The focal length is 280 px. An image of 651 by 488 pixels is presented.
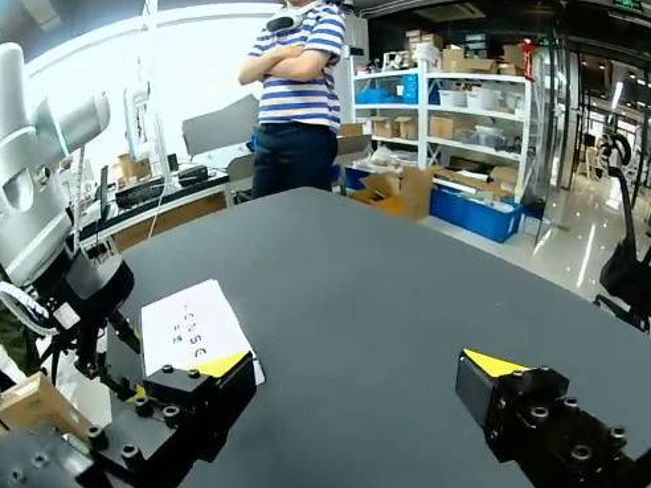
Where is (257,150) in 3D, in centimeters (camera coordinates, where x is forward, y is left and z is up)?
(118.3, 31.3, 42.1)

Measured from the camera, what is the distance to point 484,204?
79.05 inches

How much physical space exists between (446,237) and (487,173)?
2576mm

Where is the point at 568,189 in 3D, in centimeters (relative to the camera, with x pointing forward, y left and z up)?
(324.6, -395.2, 99.3)

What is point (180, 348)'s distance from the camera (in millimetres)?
284

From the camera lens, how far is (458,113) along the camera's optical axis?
2.442m

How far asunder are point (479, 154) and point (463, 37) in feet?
4.522

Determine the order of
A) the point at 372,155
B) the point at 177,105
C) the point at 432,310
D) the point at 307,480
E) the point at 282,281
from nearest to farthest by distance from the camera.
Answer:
the point at 307,480 < the point at 432,310 < the point at 282,281 < the point at 177,105 < the point at 372,155

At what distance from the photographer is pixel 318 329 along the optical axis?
36.4 centimetres

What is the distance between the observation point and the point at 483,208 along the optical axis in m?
2.009

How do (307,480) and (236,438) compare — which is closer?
(307,480)

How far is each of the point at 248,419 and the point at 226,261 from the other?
0.368m

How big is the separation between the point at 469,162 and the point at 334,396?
3.327 meters

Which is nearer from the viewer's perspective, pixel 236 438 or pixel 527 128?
pixel 236 438

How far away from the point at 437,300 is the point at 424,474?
260 millimetres

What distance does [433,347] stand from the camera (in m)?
0.311

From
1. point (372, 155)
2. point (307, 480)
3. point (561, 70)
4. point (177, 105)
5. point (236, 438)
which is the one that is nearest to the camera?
point (307, 480)

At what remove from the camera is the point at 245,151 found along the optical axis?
105.41 inches

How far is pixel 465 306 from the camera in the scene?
0.366 meters

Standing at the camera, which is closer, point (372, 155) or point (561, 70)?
point (561, 70)

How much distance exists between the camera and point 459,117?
2.434 metres

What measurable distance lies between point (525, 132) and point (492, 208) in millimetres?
763

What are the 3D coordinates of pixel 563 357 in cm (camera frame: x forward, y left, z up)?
(24.0, -30.4, -14.6)
